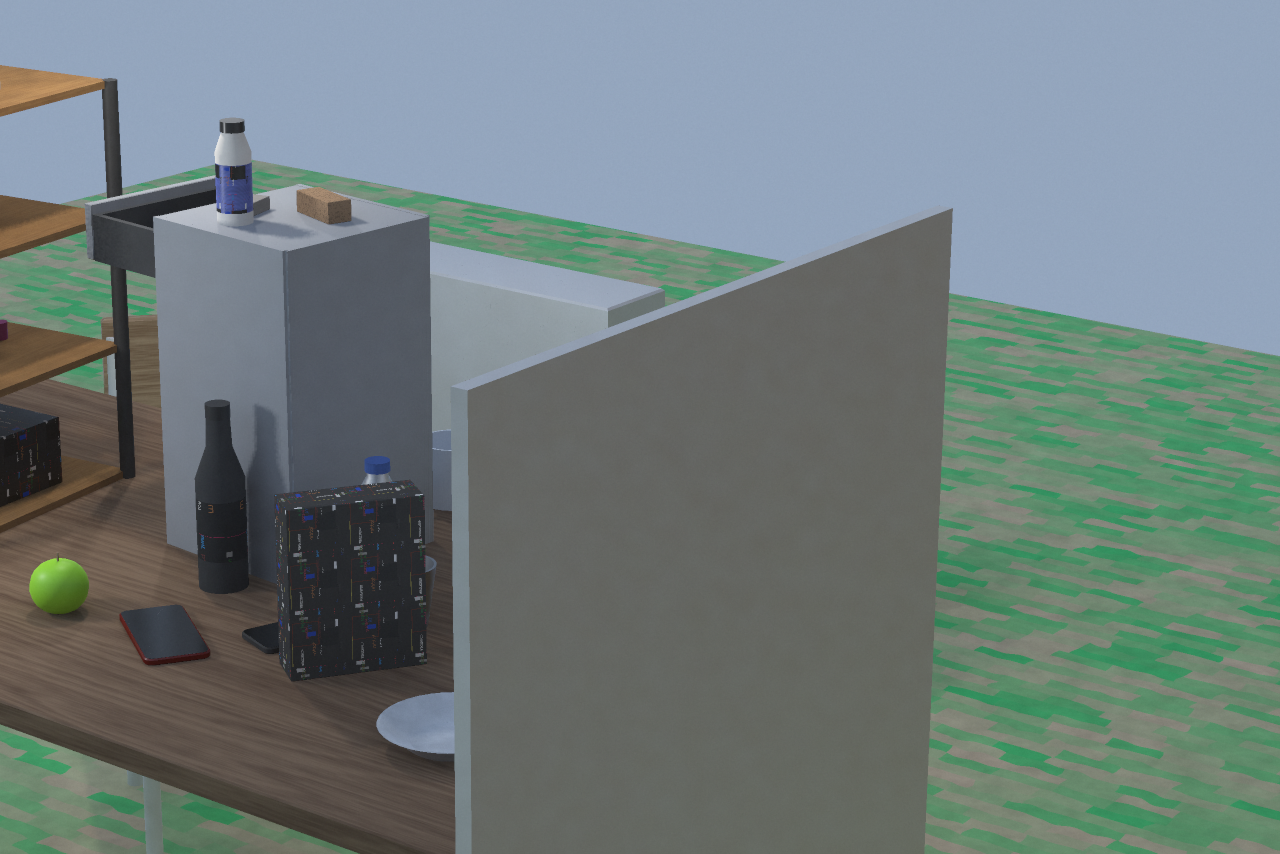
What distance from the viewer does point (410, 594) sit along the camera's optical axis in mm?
3300

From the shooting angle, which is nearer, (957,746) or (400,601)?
(400,601)

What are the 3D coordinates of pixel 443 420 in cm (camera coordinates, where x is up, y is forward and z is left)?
(1.1, 518.0, 34.6)

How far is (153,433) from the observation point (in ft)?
13.483

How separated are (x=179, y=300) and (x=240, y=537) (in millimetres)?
300

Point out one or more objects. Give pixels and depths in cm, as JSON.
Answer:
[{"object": "bottle", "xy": [233, 174], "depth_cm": 350.5}]

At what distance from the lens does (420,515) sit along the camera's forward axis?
3275mm

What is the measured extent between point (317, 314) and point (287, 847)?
1.710 metres

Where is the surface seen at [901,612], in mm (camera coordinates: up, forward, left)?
(-218, 3451, -307)

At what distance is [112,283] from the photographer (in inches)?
151.39

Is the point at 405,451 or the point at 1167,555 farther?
the point at 1167,555

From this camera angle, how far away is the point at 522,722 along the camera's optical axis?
2.862 meters

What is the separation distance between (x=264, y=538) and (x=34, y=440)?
43.7cm

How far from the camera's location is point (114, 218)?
3649 millimetres

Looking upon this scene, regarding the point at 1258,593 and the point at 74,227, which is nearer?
the point at 74,227

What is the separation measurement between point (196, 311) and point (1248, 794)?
2424 millimetres

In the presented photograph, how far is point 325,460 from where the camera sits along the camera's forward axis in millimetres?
3537

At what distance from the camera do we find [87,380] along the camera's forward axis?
743.3 cm
